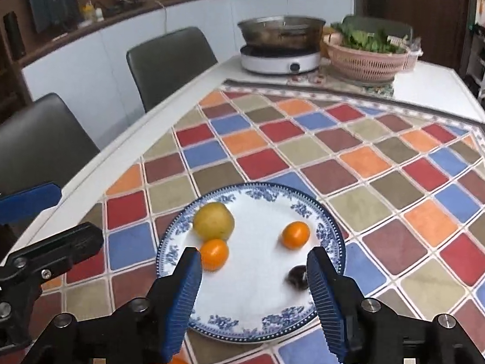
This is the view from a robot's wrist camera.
Question: What horizontal direction, left or right, takes the yellow-green fruit @ (212, 222) to the small orange @ (294, 236) in this picture?
(A) right
(B) left
Answer: A

Question: is a 0.03 m opening between the fingers too small for the yellow-green fruit @ (212, 222)?
(A) Yes
(B) No
Answer: A

Question: Judging by the image, which way, down or up, should the blue-rimmed plate @ (246, 301) go to reach the small orange @ (294, 236)?
(A) down
(B) up
Answer: B

Question: How must the yellow-green fruit @ (212, 222) translate in the camera frame (left/right, up/down, forward/back) to arrive where the blue-rimmed plate @ (246, 301) is?
(A) right 0.04 m / down 0.08 m / back 0.04 m
(B) right 0.04 m / up 0.08 m / back 0.04 m
(C) left 0.04 m / down 0.08 m / back 0.04 m
(D) left 0.04 m / up 0.08 m / back 0.04 m
Answer: A

